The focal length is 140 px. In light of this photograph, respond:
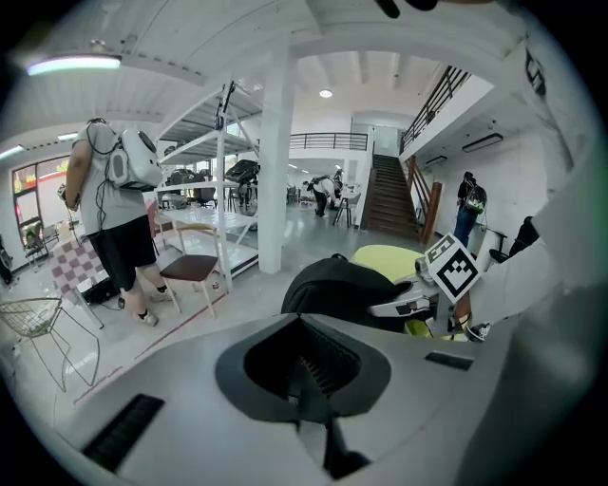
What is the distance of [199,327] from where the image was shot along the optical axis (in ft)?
3.15

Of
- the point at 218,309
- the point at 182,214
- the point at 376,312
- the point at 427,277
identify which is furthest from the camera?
the point at 182,214

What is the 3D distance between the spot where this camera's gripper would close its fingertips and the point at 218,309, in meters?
1.43

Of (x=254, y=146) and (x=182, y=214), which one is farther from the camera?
(x=182, y=214)

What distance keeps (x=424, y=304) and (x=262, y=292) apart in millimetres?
1446

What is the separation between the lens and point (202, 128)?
1422mm

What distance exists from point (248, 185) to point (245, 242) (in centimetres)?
91.8

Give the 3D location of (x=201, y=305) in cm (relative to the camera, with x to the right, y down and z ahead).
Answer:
(-99.0, 61.5, 118.1)

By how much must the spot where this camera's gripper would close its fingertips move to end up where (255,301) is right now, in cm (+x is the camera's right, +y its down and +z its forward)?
(-47.2, 52.3, 120.6)

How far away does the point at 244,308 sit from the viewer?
1.22 meters

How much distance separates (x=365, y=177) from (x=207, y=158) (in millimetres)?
2834

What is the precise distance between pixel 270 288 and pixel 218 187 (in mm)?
1105

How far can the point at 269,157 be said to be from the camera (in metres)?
1.23

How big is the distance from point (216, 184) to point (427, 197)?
397.2 centimetres

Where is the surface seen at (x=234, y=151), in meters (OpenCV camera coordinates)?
(-0.831, -1.124, 1.480)

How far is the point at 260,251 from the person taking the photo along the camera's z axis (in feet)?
5.42

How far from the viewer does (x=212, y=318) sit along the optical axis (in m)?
1.06

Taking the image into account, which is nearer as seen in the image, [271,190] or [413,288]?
[413,288]

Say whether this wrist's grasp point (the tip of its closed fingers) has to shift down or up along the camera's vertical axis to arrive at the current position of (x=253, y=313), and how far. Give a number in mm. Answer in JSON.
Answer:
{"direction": "down", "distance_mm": 588}

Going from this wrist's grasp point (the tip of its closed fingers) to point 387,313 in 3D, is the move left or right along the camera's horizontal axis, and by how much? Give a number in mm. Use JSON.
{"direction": "right", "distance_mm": 139}

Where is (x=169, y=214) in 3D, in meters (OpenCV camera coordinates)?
(-1.971, -0.433, 1.658)

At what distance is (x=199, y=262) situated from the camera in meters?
1.04

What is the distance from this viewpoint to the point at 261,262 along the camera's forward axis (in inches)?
67.36

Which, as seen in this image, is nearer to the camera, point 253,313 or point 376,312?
point 376,312

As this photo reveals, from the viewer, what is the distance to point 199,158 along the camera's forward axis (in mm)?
1605

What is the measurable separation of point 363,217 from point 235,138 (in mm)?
2700

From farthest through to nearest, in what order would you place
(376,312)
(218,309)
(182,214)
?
1. (182,214)
2. (218,309)
3. (376,312)
